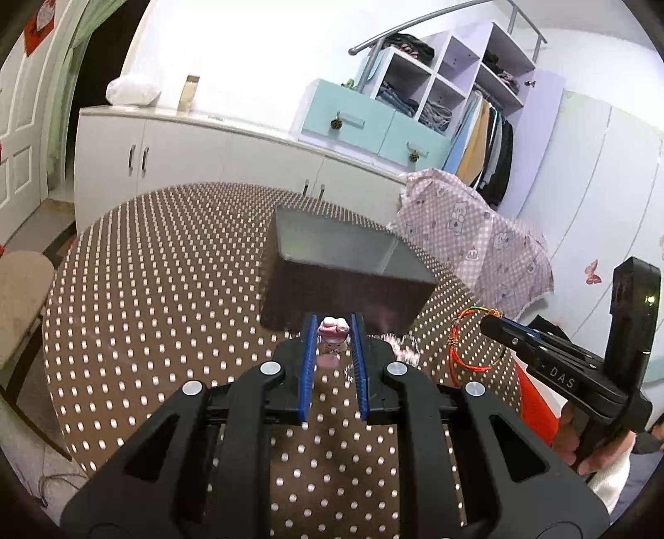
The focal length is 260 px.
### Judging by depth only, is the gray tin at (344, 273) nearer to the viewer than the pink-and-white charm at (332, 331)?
no

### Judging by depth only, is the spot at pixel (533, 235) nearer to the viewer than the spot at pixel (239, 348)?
no

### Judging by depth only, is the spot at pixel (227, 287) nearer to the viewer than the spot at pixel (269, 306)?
no

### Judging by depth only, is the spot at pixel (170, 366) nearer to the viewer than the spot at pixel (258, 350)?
yes

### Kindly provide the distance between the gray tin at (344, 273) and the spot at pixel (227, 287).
That's roughly 0.107 meters.

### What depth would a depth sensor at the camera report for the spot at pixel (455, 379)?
Around 0.205 meters.

